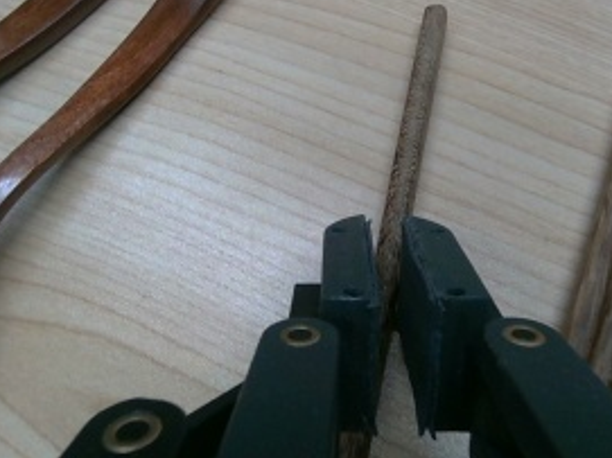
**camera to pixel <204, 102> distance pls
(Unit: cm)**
13.9 centimetres from the camera.

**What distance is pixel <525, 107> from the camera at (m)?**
Approximately 0.134 metres.

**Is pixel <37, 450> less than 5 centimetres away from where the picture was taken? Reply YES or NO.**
NO

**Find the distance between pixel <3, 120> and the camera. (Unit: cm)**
I'd say 13.9 centimetres.

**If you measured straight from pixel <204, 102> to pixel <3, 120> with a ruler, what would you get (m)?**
Just about 0.054 metres.

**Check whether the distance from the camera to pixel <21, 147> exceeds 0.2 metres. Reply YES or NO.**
NO

